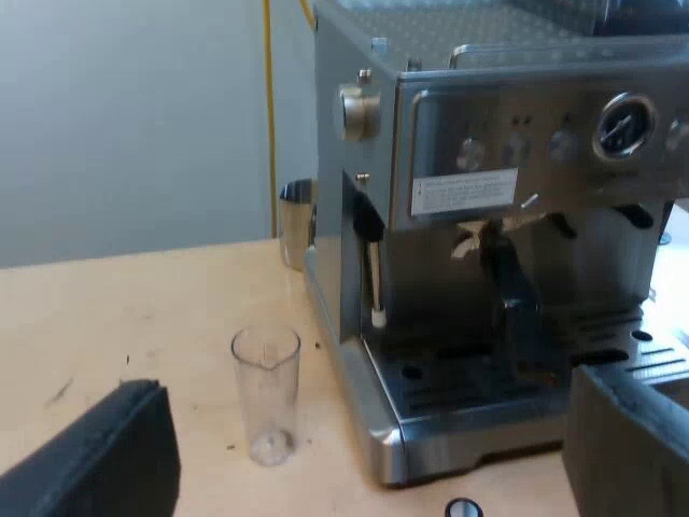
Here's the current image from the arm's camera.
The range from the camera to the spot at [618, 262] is 62 centimeters.
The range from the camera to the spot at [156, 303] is 72 centimeters.
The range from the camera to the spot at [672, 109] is 41 centimeters.
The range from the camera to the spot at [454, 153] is 39 centimeters.
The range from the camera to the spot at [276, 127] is 119 centimeters.
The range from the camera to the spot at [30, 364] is 63 centimeters.
